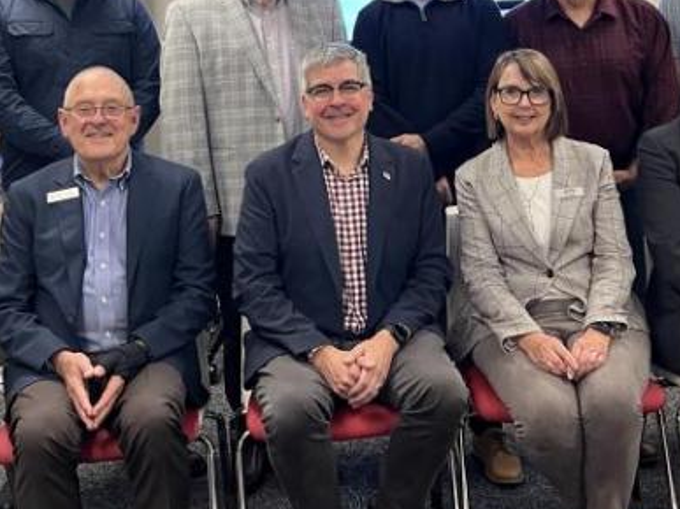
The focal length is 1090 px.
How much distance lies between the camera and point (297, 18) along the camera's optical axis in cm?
319

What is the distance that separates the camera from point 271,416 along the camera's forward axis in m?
2.53

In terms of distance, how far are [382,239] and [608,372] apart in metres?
0.65

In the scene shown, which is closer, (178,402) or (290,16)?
(178,402)

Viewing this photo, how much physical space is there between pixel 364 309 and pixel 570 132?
0.89m

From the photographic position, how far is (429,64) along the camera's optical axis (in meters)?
3.22

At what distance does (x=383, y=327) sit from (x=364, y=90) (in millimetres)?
606

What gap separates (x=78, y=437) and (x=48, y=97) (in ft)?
3.37

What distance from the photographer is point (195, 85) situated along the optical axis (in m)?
3.12

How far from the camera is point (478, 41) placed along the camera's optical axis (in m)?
3.23

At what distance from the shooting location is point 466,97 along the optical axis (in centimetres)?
325

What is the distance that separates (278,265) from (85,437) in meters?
0.63

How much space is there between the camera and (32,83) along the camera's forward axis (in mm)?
3057

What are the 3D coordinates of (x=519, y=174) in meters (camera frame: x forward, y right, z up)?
(2.89, 0.48, 0.21)

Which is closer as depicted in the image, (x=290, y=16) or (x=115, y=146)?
(x=115, y=146)

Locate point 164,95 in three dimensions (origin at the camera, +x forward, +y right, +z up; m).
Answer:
(3.13, -0.50, 0.45)

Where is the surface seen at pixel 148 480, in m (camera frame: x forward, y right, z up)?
(2.51, -0.43, -0.51)

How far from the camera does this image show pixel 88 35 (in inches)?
120

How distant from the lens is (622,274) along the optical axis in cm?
280

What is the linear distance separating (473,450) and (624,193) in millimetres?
964
